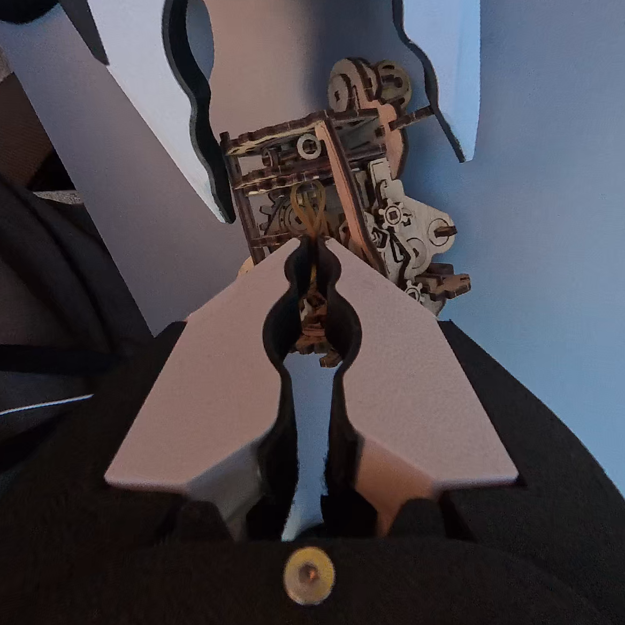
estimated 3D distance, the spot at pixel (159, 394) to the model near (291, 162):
9.2 cm.
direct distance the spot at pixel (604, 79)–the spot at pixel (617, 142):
2.3 cm.
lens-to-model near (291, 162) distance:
14.2 cm.
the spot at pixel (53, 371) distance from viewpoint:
26.5 cm.
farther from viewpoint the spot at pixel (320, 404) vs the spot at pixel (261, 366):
The spot at pixel (320, 404).
